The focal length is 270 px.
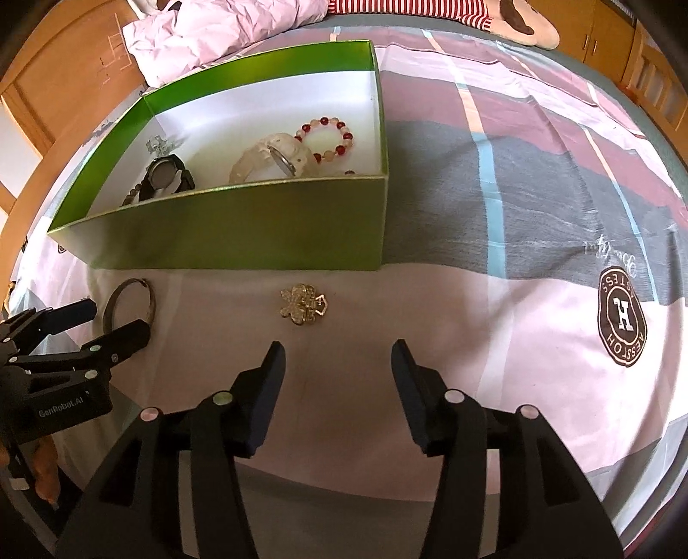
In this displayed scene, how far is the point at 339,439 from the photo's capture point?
0.380 ft

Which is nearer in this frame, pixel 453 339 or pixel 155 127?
pixel 453 339

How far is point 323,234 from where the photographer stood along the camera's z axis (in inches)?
4.74

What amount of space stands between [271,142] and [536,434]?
19.8 centimetres

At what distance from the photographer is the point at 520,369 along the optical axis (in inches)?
4.62

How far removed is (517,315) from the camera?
0.128 m

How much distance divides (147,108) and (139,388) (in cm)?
31.3

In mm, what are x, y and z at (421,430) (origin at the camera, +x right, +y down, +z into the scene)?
(26, 47, 71)

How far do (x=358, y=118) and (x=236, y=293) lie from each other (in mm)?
190

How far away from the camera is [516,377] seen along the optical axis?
0.116 meters

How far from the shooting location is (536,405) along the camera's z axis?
4.22 inches

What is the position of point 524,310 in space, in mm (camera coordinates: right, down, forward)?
(109, 18, 128)

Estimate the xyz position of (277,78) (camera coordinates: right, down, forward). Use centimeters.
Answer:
(-6.3, -20.6, 20.7)

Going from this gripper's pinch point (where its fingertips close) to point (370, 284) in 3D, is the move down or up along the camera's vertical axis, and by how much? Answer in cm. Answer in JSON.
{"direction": "up", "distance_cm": 3.4}

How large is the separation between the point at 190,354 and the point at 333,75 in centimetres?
27.1

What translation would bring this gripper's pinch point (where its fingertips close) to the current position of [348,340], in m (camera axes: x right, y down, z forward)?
(0.004, -0.005, 0.007)

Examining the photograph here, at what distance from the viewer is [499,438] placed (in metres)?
0.062

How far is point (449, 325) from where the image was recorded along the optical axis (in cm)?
13.3

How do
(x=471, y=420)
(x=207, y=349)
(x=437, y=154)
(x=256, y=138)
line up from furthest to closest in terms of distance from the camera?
(x=256, y=138)
(x=437, y=154)
(x=207, y=349)
(x=471, y=420)

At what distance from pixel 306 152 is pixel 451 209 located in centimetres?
10.1

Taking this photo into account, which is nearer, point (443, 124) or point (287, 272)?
point (287, 272)

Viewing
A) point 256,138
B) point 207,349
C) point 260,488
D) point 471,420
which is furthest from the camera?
point 256,138

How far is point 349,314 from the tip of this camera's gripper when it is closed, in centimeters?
2.3

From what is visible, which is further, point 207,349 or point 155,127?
point 155,127

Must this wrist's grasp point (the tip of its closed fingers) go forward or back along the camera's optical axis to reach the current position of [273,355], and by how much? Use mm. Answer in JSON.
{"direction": "back", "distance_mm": 25}

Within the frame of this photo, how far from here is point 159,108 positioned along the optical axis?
0.712 ft

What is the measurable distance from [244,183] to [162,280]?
126mm
